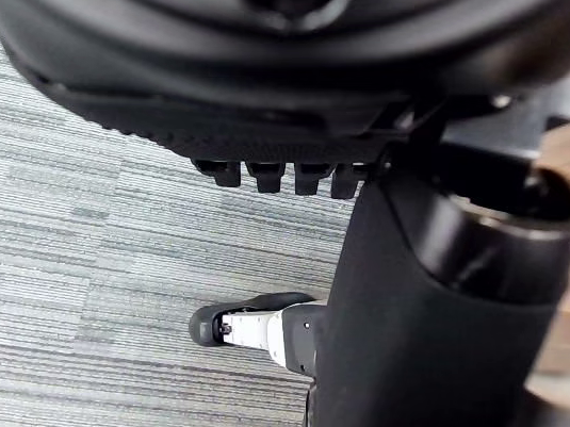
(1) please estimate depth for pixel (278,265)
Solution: 0.492 m
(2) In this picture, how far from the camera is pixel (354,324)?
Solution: 0.066 m
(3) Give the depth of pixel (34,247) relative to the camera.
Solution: 0.452 m
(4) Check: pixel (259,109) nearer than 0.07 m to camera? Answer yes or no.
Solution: yes
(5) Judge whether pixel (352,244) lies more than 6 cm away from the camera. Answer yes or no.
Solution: yes
